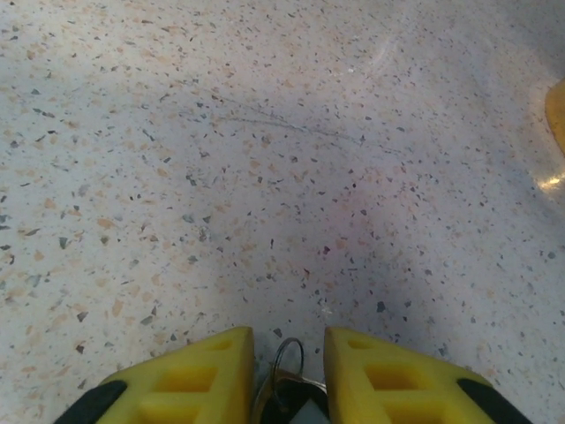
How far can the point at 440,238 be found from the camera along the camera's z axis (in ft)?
0.488

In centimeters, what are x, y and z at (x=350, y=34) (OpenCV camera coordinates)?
(4.0, -10.9, 20.7)

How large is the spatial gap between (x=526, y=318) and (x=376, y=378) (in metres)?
0.108

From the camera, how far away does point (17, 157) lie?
108 millimetres

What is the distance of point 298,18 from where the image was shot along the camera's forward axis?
197mm

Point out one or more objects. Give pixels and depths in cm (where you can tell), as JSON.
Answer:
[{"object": "table", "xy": [265, 177], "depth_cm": 13.5}, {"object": "small ring", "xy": [276, 360]}]

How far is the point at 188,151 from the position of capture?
13.0 centimetres

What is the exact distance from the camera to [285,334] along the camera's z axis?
0.108 m

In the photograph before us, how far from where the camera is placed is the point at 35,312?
0.296 feet

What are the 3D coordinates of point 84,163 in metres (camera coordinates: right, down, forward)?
(-0.067, -0.017, 0.114)

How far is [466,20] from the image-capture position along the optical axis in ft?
0.894

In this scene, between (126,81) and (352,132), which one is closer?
(126,81)

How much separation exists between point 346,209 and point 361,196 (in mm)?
11

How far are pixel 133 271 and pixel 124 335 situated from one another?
18mm

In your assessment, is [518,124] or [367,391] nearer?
[367,391]

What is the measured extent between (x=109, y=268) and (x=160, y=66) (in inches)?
3.57

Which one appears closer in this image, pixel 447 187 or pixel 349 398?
pixel 349 398

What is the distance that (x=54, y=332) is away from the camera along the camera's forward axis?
89mm
